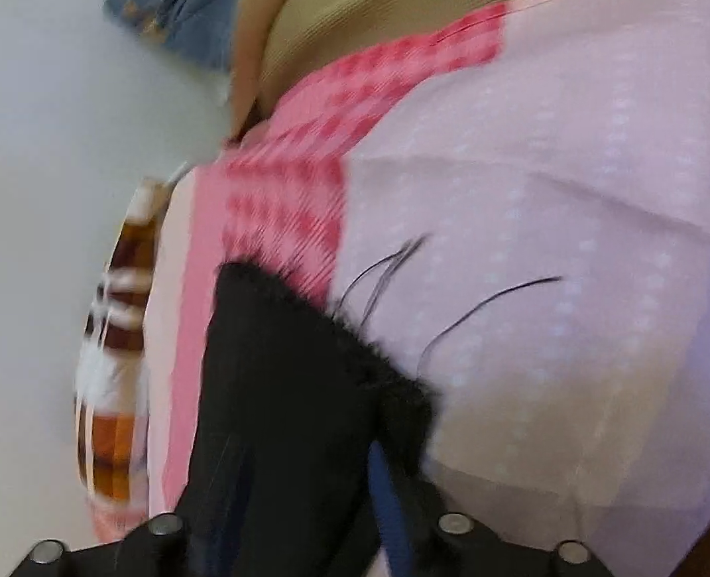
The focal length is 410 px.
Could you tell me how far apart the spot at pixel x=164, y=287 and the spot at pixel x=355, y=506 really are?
~47.1 cm
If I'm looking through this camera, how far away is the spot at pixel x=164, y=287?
It's 51.5 cm away.
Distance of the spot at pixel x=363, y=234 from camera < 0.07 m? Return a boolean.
False
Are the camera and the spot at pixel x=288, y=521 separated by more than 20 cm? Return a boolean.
False
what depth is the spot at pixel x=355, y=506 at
13.2 cm, roughly.
